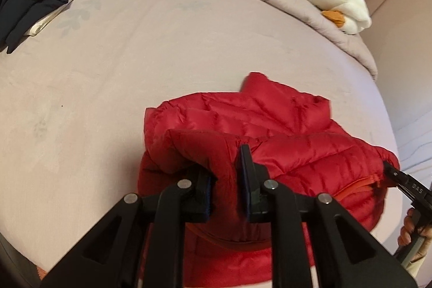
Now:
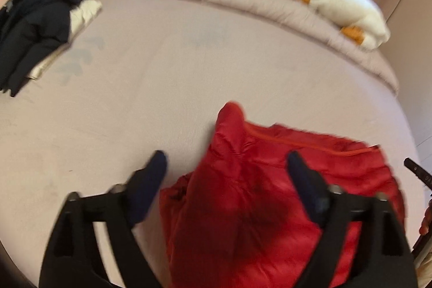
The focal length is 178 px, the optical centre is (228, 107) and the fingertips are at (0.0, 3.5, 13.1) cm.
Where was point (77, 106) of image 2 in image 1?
[74, 53]
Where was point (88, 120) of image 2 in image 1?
[83, 64]
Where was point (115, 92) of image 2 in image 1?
[109, 42]
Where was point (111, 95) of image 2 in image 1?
[106, 44]
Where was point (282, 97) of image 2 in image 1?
[256, 57]
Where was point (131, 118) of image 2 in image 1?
[122, 61]
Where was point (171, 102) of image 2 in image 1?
[157, 51]
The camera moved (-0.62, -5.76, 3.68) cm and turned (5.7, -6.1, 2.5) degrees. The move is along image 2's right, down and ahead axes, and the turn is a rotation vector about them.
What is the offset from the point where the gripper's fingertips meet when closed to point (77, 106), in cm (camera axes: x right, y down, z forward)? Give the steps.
In image 1: (74, 53)
Lens distortion: too large to triangulate
Estimated depth ≈ 20.7 cm
Right of the camera ≈ -24.2 cm
Down from the camera ≈ -0.1 cm
From the fingertips = (right, down, depth) − fingertips = (-24.2, -0.1, 20.7) − (0.0, 3.5, 13.1) = (-24.2, -3.6, 7.6) cm
Is that point where the fingertips would close? no
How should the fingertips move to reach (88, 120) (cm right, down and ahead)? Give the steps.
In image 1: (83, 64)
Lens distortion: too large to triangulate
Estimated depth ≈ 20.2 cm
Right of the camera ≈ -20.9 cm
Down from the camera ≈ 2.0 cm
From the fingertips = (right, down, depth) − fingertips = (-20.9, 2.0, 20.2) − (0.0, 3.5, 13.1) = (-20.9, -1.5, 7.1) cm
Is that point where the fingertips would close? no
